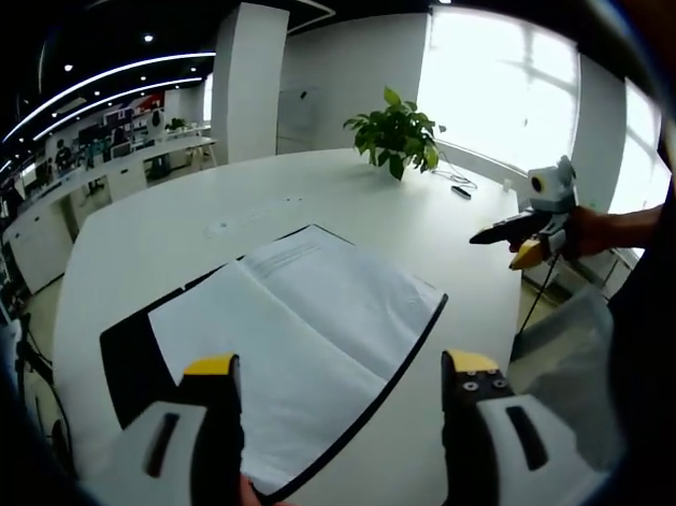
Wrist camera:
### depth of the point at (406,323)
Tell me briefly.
Around 11.2 in.

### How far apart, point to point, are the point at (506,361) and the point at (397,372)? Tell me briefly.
7.1 in

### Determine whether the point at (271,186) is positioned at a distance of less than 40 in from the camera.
Yep.

